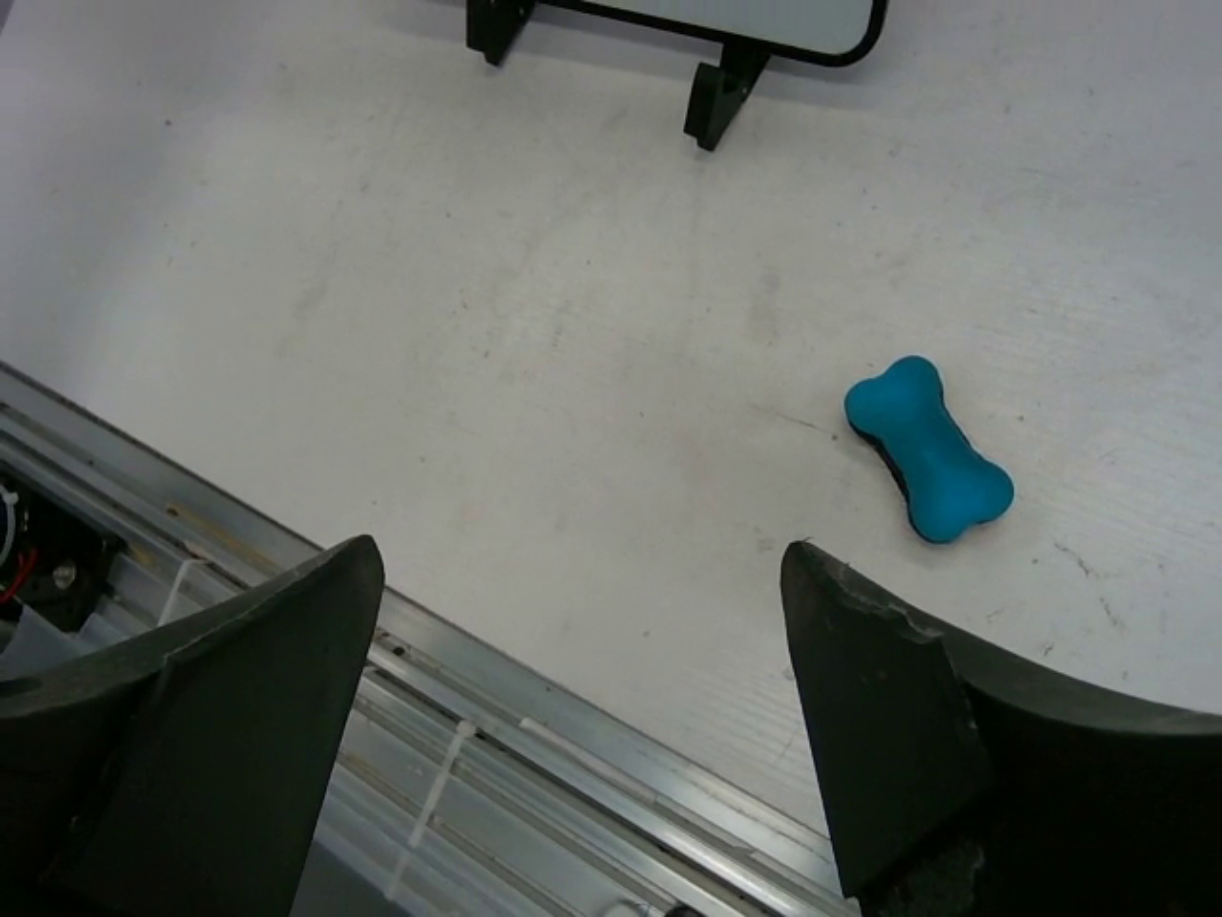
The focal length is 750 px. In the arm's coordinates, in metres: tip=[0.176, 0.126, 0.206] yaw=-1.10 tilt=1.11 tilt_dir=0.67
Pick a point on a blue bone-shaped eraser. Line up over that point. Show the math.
Blue bone-shaped eraser: at (930, 451)
Where the gripper would land: (766, 585)
Gap right in the image ≈ 0.070 m
Gap up in the image ≈ 0.050 m
Image right, in the arm's axes = (cos(yaw), sin(yaw)) = (cos(-1.10), sin(-1.10)) = (0.454, -0.891)
Image up, in the arm's axes = (-sin(yaw), cos(yaw)) = (0.891, 0.454)
Move = gap right × image right + gap up × image up = 0.070 × (0.454, -0.891) + 0.050 × (0.891, 0.454) = (0.076, -0.040) m
Target = tip + move = (0.176, 0.126) + (0.076, -0.040) = (0.252, 0.086) m
Distance to move = √(0.076² + (-0.040)²) = 0.086 m
Lined up to begin with (within 0.02 m)? 0.086 ≥ 0.02, so no
